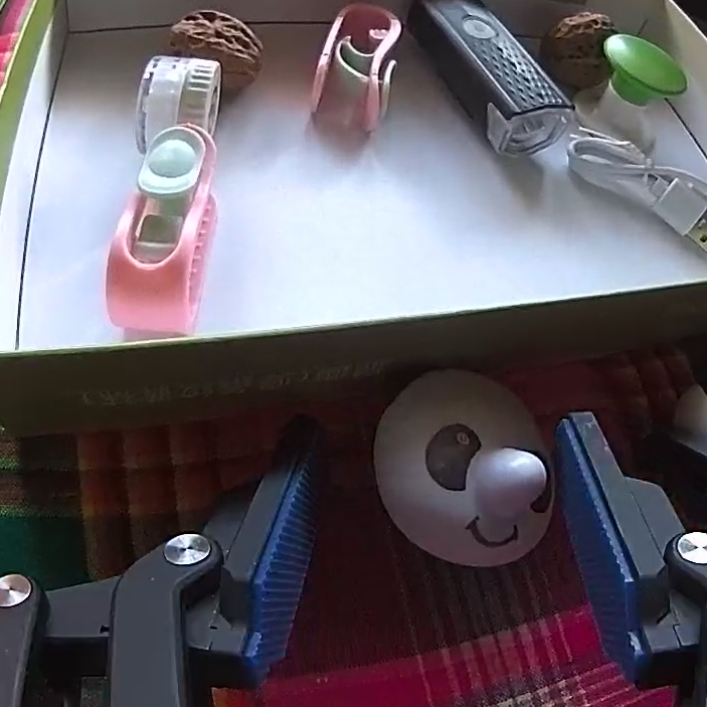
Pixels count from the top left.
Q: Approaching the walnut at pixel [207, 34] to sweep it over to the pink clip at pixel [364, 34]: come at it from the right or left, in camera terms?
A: left
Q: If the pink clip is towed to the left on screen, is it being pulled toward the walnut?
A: yes
